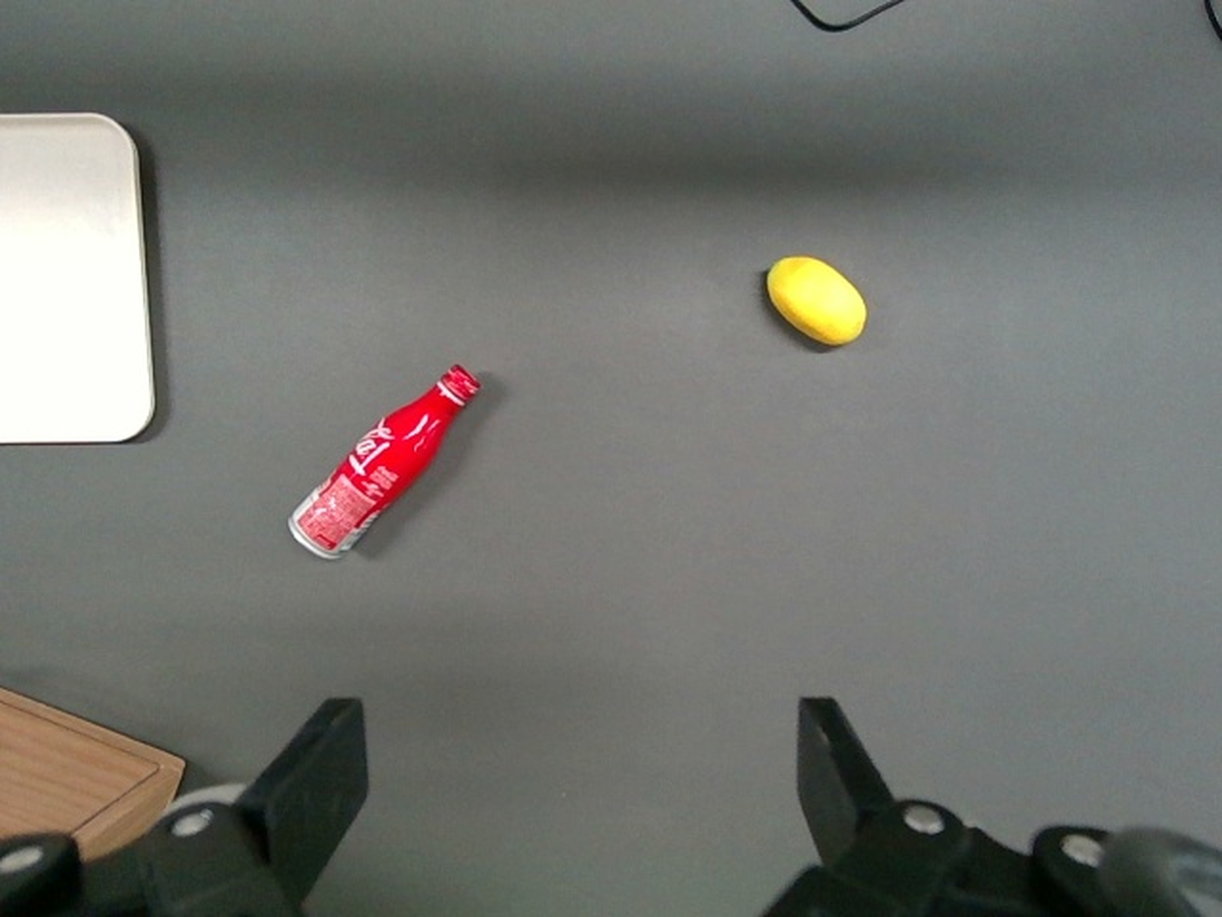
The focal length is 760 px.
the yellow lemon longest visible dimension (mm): 78
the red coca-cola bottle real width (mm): 48
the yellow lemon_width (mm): 49
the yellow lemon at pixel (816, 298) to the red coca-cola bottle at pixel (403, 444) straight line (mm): 314
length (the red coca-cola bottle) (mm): 180
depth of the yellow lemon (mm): 542
